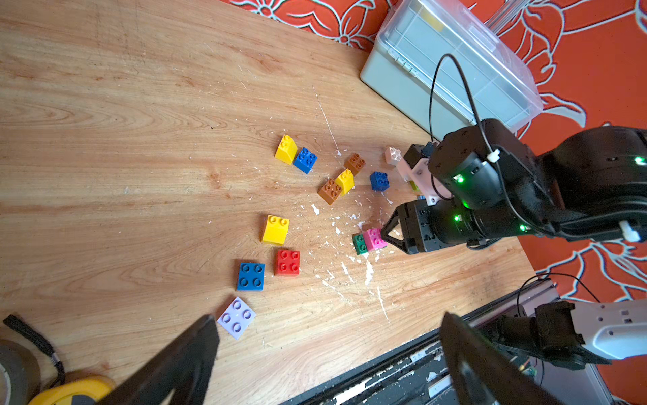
> When the gripper slides sideways to push the bright blue brick seen at (252, 270), which side of the gripper leads, left or right, from the camera's view?
left
> If this image were rotated a full 360 degrees, on which side of the bright blue brick seen at (252, 270) would the green brick seen at (358, 239) be, right or left?
right
